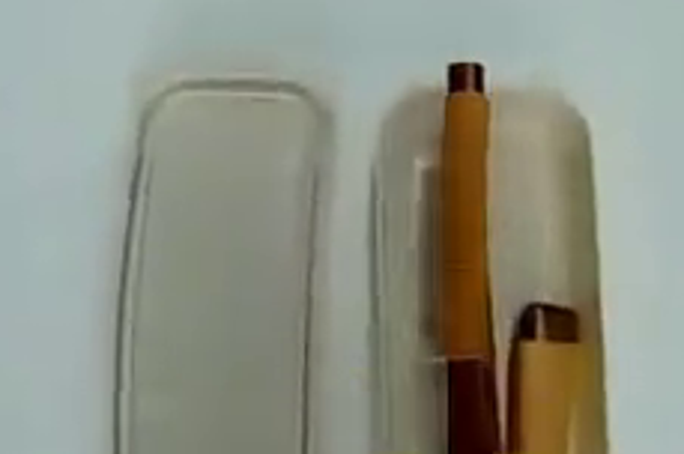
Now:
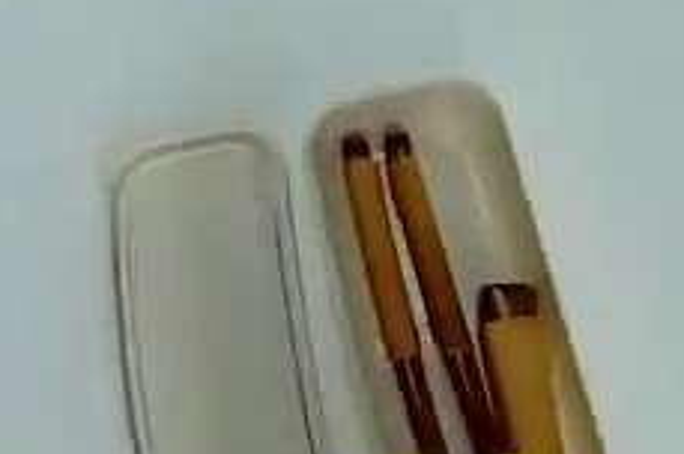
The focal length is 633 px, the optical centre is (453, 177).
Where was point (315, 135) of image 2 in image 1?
[385, 105]
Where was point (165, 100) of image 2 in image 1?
[221, 29]
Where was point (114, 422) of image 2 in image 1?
[100, 362]
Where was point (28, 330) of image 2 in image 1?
[22, 243]
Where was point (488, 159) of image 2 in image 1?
[551, 175]
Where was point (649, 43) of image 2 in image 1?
out of view
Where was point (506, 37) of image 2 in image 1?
[589, 51]
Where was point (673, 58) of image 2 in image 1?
out of view
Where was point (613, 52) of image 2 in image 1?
out of view
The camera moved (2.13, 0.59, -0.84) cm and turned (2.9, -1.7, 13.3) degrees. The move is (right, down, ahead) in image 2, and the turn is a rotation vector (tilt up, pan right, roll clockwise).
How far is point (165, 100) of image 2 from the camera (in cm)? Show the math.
In image 1: (221, 29)
Lens distortion: too large to triangulate
Depth by eye ≈ 18.4 cm
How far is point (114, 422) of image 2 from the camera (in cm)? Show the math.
In image 1: (100, 362)
Lens distortion: too large to triangulate
Depth by eye ≈ 14.8 cm
